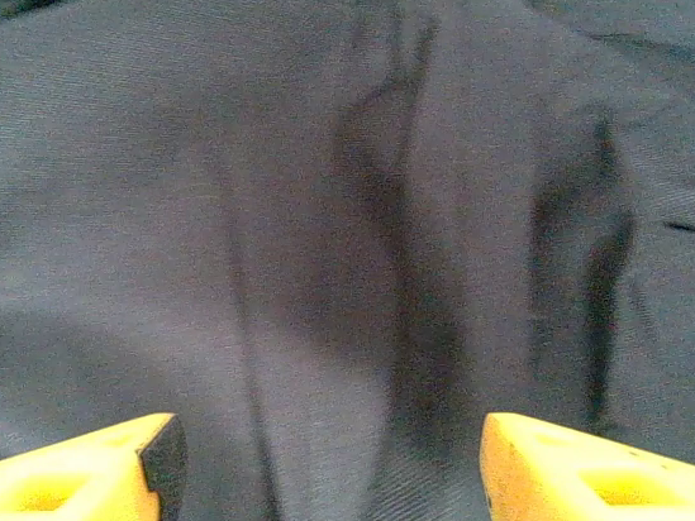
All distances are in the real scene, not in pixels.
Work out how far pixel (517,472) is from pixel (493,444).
0.011 m
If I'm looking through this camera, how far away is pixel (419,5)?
0.184 m
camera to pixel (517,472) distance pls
0.079 m
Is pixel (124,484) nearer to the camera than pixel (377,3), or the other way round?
pixel (124,484)
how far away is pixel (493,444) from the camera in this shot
0.090 m
